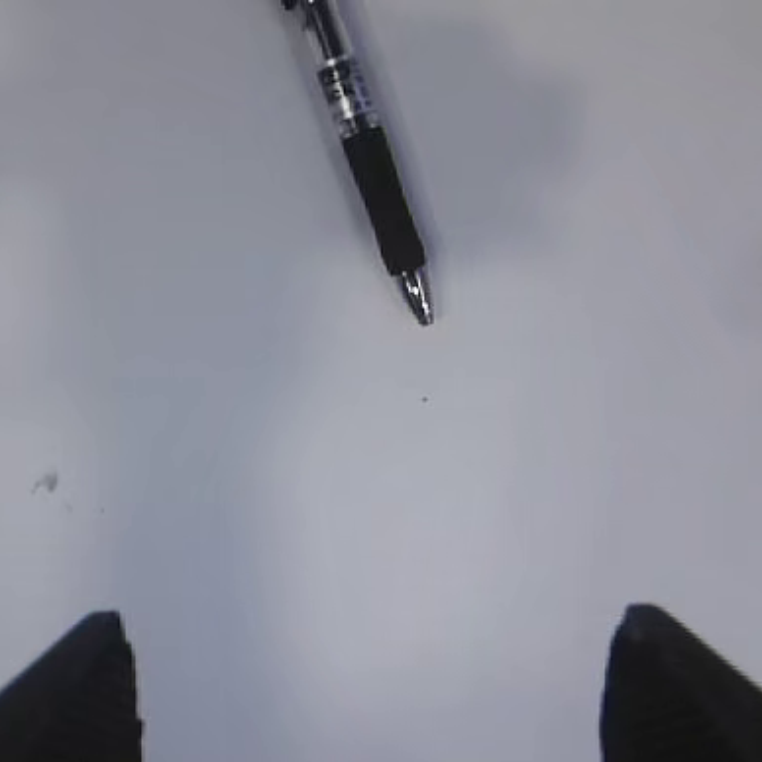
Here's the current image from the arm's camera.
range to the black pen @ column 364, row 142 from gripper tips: 17 centimeters.
